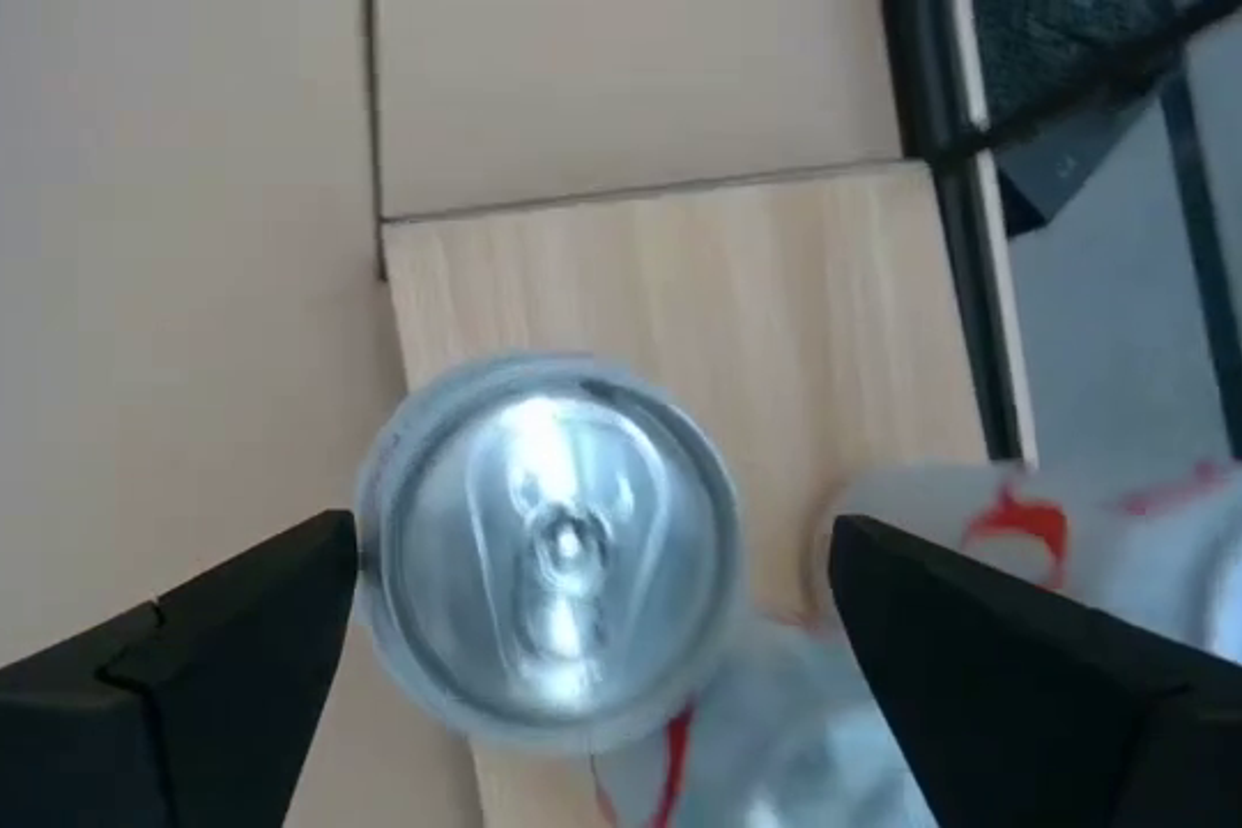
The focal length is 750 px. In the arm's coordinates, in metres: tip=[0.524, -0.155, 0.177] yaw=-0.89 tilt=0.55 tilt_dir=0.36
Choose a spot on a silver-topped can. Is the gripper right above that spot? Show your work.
Silver-topped can: pixel (553, 596)
Where the gripper would land: (591, 543)
Gap right in the picture ≈ -0.006 m
Gap up in the picture ≈ -0.008 m
Picture right, in the arm's axes = (cos(yaw), sin(yaw)) = (cos(-0.89), sin(-0.89)) = (0.629, -0.777)
Picture up, in the arm's axes = (-sin(yaw), cos(yaw)) = (0.777, 0.629)
Move = gap right × picture right + gap up × picture up = -0.006 × (0.629, -0.777) + (-0.008) × (0.777, 0.629) = (-0.010, 0.000) m
Goal = tip + move = (0.524, -0.155) + (-0.010, 0.000) = (0.514, -0.155) m
Length of the move = √((-0.010)² + 0.000²) = 0.010 m
Lined up (within 0.02 m)? 0.010 < 0.02, so yes
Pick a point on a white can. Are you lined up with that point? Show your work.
White can: pixel (1135, 541)
Where the gripper would land: (591, 543)
Gap right in the picture ≈ 0.104 m
Gap up in the picture ≈ 0.000 m
Picture right, in the arm's axes = (cos(yaw), sin(yaw)) = (cos(-0.89), sin(-0.89)) = (0.629, -0.777)
Picture up, in the arm's axes = (-sin(yaw), cos(yaw)) = (0.777, 0.629)
Move = gap right × picture right + gap up × picture up = 0.104 × (0.629, -0.777) + 0.000 × (0.777, 0.629) = (0.065, -0.081) m
Goal = tip + move = (0.524, -0.155) + (0.065, -0.081) = (0.589, -0.236) m
Length of the move = √(0.065² + (-0.081)²) = 0.104 m
Lined up (within 0.02 m)? 0.104 ≥ 0.02, so no
